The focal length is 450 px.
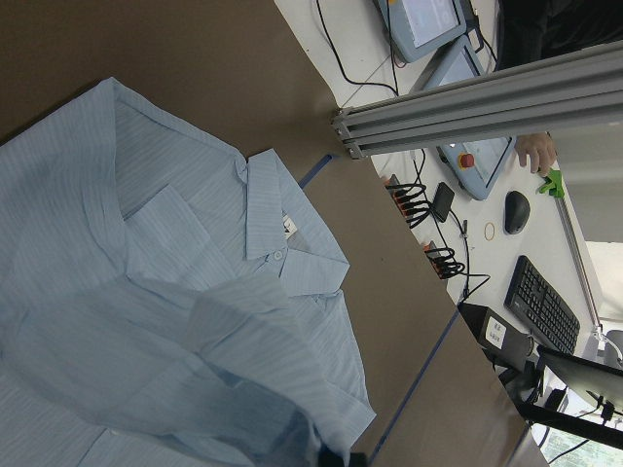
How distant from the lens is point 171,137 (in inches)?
18.87

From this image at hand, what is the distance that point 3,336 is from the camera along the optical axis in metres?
0.386

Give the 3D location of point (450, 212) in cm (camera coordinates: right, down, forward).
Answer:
(29.7, -5.1, 97.2)

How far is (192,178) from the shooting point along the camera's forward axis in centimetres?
49.4

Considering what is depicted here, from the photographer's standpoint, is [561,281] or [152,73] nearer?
[152,73]

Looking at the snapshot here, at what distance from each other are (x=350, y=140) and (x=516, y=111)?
0.223 metres

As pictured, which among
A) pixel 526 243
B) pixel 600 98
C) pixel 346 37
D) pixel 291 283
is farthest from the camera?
pixel 526 243

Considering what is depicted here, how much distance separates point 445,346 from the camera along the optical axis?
807mm

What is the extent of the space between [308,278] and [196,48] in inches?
12.07

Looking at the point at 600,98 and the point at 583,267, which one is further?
the point at 583,267

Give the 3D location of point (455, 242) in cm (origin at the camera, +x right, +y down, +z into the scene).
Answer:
(31.2, 1.4, 98.8)

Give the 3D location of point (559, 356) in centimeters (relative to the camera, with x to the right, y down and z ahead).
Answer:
(51.2, 24.9, 93.5)

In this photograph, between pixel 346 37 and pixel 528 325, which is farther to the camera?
pixel 528 325

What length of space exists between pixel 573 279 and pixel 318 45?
1129 millimetres

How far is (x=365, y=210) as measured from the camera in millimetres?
666

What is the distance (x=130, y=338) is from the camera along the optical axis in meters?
0.428

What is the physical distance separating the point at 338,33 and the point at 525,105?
0.425 metres

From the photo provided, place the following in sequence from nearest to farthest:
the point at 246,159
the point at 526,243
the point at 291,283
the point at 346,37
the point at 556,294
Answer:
the point at 246,159, the point at 291,283, the point at 346,37, the point at 526,243, the point at 556,294

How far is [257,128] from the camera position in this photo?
0.546m

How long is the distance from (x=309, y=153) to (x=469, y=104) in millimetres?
210

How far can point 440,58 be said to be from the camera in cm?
93.0

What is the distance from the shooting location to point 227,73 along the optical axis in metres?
0.519

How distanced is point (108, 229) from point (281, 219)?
0.206 metres
